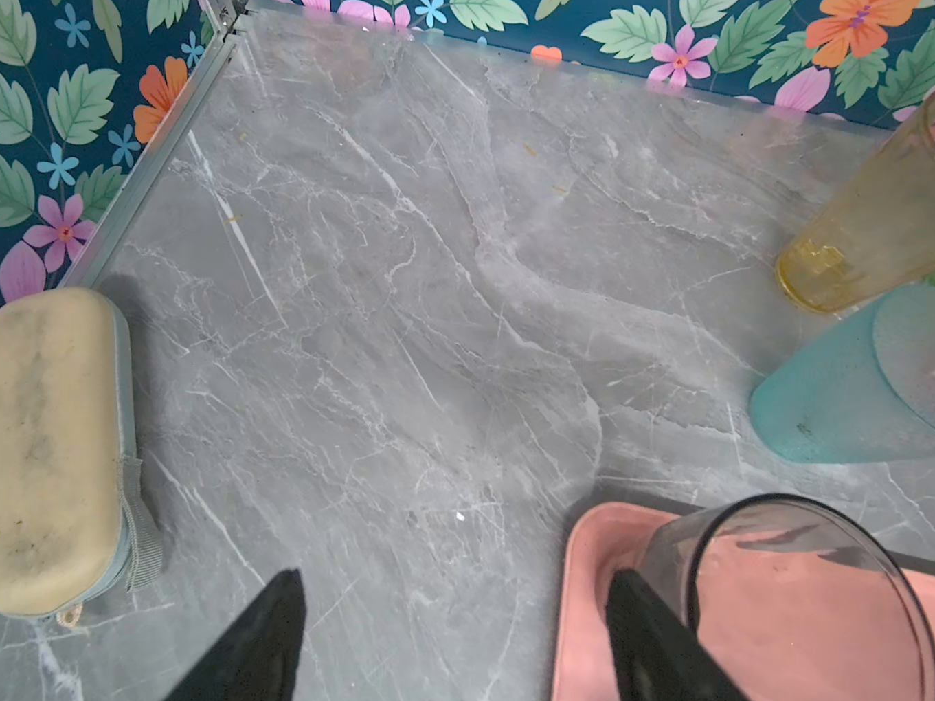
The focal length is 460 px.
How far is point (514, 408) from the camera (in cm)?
32.6
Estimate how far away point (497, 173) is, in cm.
40.4
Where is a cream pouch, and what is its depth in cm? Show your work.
Position in the image: (68, 528)
Edge pixels: (69, 287), (69, 609)
Size in the image = 609 − 287 = 322 px
Real size ≈ 17.6 cm
Depth = focal length × real size / size in the image = 460 × 17.6 / 322 = 25.1 cm
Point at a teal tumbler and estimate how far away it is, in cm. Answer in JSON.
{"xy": [915, 382], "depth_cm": 22.0}
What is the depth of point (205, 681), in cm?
6.6
